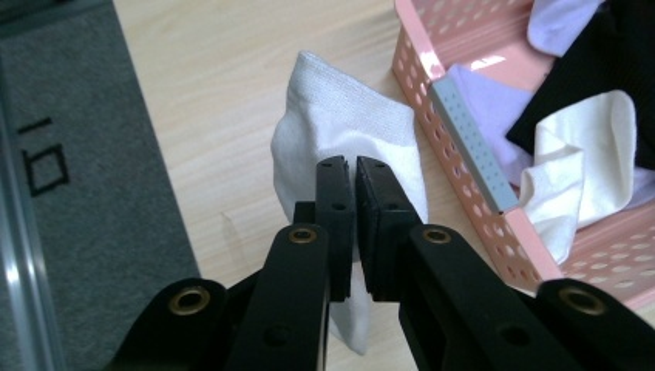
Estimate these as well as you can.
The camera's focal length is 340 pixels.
Can you see whether the white sock located at <340, 122> or the grey floor mat located at <70, 155> is farther from the camera? the grey floor mat
Estimate the extra distance from the camera to the cream sock located at <580, 169> compared with the pink basket located at <464, 146>. Measure in m. 0.040 m
I want to know how far point <609, 130> is from the camera. Measure in m. 0.232 m
ok so point <583, 68> and point <119, 88>, which one is further away from the camera in this shot point <119, 88>
depth of point <144, 184>
Measure in m. 0.920 m
Is point <149, 192> at less than 0.5 m from the camera? no
